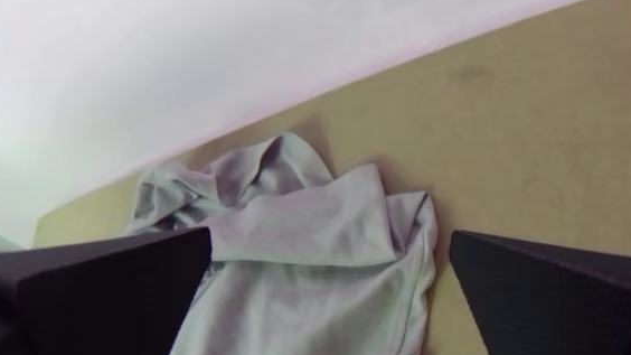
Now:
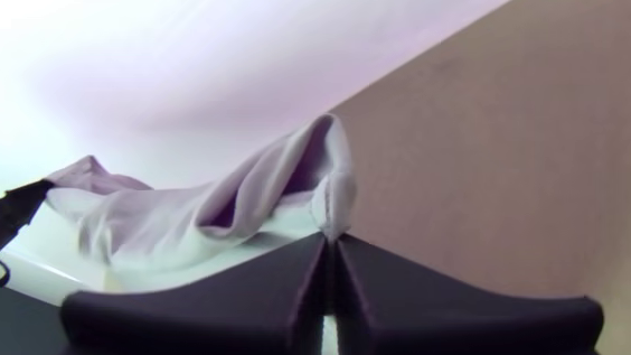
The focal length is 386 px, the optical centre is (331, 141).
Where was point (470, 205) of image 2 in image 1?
hidden
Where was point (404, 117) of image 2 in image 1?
[408, 129]
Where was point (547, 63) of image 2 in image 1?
[600, 100]
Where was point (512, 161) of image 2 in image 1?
[547, 219]
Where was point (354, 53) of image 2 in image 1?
[353, 34]
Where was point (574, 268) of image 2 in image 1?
out of view
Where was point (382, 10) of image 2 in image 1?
out of view
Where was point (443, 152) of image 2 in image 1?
[457, 189]
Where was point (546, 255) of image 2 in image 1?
hidden
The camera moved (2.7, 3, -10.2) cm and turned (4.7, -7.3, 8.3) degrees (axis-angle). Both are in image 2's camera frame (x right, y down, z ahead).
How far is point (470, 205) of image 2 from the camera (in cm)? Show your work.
In image 1: hidden, so can't triangulate
Depth by eye ~ 31.8 cm
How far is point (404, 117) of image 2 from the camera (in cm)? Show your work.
In image 1: (408, 129)
Lens distortion: small
Without the rotation = (408, 129) rotated by (-4.7, 7.3, -8.3) degrees = (460, 146)
Shift in x = 460 - 404 = 56 px
Pixels from centre = 460 - 331 = 129 px
Depth = (focal length * move right - pixels from centre * move ahead) / shift = (386 * 2.7 - 129 * (-10.2)) / 56 = (1042.2 - (-1315.8)) / 56 = 2358 / 56 = 42.1 cm
